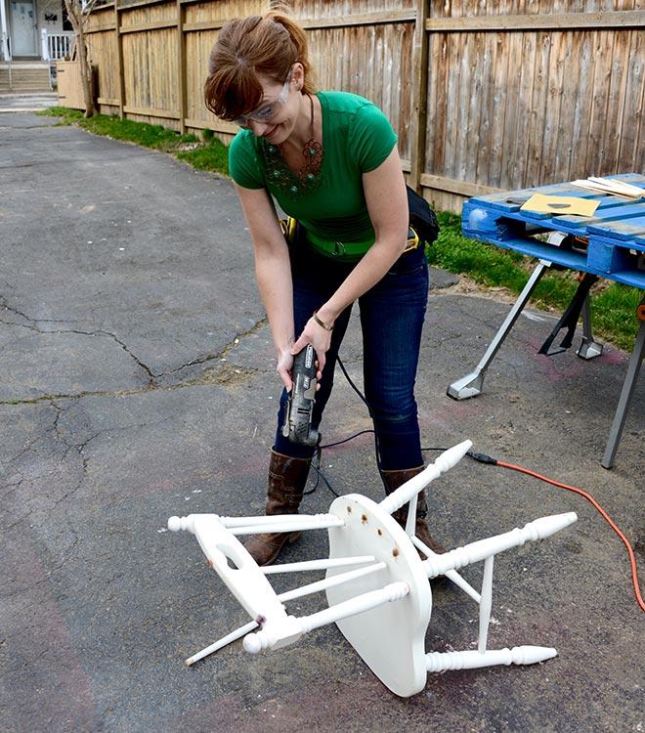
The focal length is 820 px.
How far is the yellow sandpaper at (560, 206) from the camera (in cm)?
379.9
